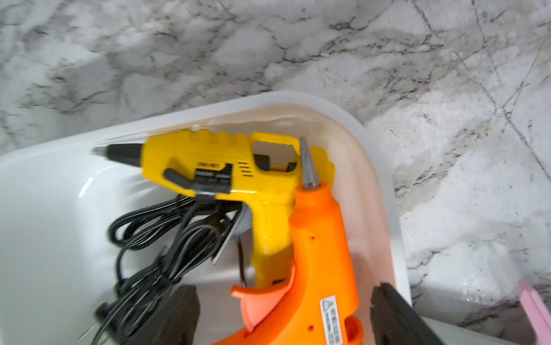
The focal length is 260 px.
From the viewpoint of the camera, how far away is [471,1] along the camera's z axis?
0.149 metres

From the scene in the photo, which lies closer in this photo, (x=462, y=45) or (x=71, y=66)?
(x=462, y=45)

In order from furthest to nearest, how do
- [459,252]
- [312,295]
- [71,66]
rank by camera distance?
[71,66] → [459,252] → [312,295]

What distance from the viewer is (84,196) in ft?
0.751

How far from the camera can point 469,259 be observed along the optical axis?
0.559ft

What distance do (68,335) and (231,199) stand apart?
16.3 cm

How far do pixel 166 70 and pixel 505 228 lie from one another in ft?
0.830

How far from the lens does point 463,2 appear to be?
0.150m

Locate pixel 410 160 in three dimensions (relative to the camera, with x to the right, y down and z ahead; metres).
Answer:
(0.089, -0.008, 0.170)

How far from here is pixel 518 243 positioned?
16.3cm

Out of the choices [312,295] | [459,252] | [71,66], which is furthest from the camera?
[71,66]

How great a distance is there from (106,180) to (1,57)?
137 mm

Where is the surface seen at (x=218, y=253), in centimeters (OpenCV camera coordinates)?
(-3.7, 4.8, 17.7)

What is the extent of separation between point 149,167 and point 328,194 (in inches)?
3.71

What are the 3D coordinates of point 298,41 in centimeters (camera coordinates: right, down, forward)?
(1.6, -8.4, 17.4)

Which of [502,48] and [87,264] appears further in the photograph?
[87,264]

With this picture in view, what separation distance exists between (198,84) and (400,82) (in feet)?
0.463

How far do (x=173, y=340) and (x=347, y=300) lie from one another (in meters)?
0.093

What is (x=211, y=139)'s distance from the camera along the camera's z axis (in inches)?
5.75

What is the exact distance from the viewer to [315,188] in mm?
136

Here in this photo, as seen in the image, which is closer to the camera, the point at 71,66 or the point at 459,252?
the point at 459,252

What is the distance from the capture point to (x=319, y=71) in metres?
0.174

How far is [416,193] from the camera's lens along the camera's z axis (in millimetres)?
172
